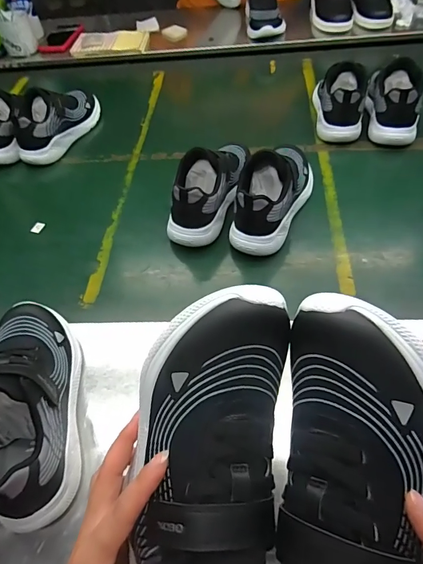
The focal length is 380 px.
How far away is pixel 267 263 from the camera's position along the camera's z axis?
54.6cm

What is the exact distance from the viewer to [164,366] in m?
0.242

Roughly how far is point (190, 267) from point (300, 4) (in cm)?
95.6

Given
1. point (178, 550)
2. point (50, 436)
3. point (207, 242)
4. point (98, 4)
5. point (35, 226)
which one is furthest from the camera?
point (98, 4)

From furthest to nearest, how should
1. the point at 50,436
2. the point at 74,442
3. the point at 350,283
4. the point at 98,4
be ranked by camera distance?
the point at 98,4 → the point at 350,283 → the point at 74,442 → the point at 50,436

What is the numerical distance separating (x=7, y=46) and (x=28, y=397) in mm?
976

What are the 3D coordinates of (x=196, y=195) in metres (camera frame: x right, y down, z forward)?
(-0.019, -0.115, 0.508)

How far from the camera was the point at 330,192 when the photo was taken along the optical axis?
609mm

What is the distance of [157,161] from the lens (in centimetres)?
70.2

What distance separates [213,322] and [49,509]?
0.783 ft

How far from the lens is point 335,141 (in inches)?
26.55

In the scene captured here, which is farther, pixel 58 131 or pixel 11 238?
pixel 58 131

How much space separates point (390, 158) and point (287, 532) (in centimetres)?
63.3

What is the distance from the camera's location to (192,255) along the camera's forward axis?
1.878 ft

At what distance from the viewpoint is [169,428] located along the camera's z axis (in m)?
0.237

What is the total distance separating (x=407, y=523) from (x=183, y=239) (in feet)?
1.365

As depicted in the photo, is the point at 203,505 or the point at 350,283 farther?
the point at 350,283

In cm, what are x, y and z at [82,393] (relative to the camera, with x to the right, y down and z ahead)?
(-14.0, 12.2, 41.4)

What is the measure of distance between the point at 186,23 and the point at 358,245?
3.009 feet

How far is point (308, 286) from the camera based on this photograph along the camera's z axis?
1.691 feet

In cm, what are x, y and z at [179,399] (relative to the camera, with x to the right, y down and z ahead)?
(-2.0, 7.2, 23.3)

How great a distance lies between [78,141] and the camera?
0.761m

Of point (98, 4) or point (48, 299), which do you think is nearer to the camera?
point (48, 299)
